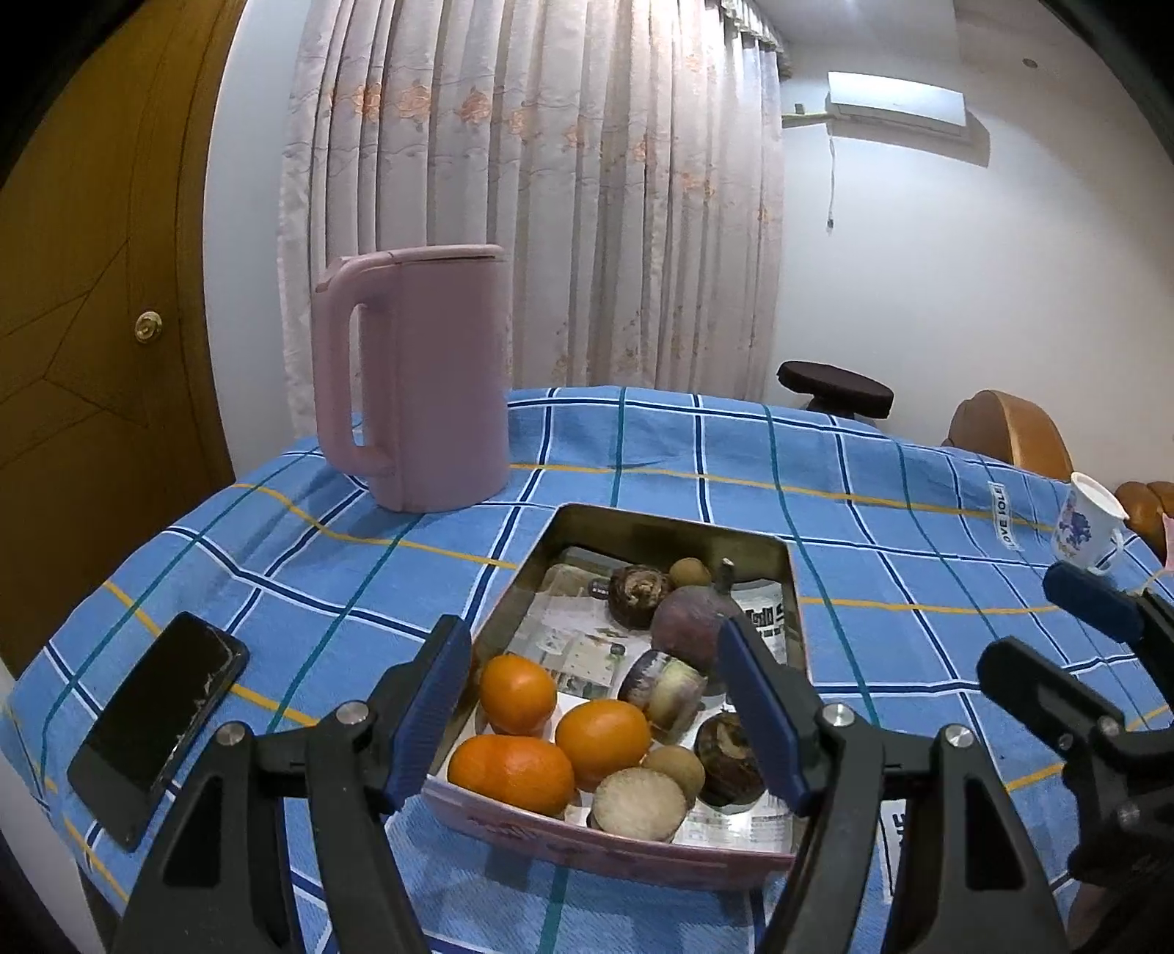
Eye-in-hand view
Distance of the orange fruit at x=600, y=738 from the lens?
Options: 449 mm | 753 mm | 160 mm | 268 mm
160 mm

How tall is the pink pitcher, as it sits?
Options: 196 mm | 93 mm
196 mm

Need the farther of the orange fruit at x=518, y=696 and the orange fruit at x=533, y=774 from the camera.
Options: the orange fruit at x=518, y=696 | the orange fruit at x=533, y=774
the orange fruit at x=518, y=696

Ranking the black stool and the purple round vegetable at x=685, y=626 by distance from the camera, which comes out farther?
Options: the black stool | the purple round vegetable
the black stool

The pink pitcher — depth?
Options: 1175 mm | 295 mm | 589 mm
295 mm

